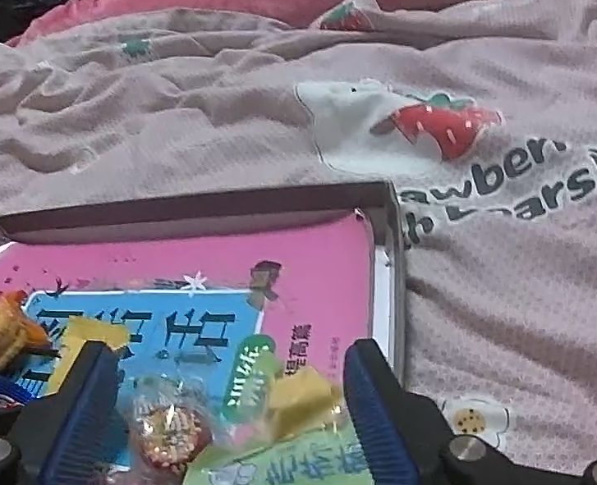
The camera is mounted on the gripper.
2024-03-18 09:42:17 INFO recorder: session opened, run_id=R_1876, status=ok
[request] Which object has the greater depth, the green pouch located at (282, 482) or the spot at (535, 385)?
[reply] the spot at (535, 385)
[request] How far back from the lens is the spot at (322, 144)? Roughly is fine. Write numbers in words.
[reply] thirty-seven centimetres
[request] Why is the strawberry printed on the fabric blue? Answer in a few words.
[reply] It's red, not blue.
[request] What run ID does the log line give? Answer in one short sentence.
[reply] The run ID is R_1876.
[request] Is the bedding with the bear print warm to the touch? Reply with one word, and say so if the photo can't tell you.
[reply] Unknown
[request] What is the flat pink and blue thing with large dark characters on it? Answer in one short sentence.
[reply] It looks like a book or booklet with Chinese writing on its cover.
